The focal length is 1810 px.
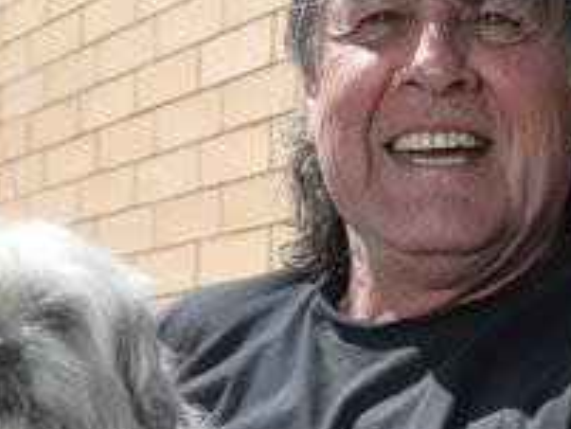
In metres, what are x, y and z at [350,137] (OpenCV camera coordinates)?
(0.09, -0.10, 2.48)

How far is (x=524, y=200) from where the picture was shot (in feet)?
7.87

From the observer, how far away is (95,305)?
2540mm

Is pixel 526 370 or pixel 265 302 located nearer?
pixel 526 370

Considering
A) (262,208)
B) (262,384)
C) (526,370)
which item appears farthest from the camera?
(262,208)

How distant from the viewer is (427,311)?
2445 mm

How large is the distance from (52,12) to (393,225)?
5.20 m

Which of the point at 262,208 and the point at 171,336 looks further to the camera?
the point at 262,208

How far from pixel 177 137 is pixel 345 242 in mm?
3659

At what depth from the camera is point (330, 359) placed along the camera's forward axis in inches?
96.2

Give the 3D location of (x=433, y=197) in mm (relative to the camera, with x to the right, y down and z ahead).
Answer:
(196, -23, 2406)

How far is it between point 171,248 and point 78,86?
1151 millimetres

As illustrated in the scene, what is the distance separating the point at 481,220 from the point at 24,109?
213 inches

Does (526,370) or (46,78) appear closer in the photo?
(526,370)

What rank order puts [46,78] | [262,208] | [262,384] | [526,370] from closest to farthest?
[526,370] < [262,384] < [262,208] < [46,78]

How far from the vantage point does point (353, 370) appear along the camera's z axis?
239 centimetres

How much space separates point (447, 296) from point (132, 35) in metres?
4.47

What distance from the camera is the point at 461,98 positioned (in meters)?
2.38

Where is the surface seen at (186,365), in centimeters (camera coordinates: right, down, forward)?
(-15, 23, 275)

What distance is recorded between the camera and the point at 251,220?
227 inches

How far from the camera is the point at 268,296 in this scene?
8.94ft

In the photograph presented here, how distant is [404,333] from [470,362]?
0.54 feet

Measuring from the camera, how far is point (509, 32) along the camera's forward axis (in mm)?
2354
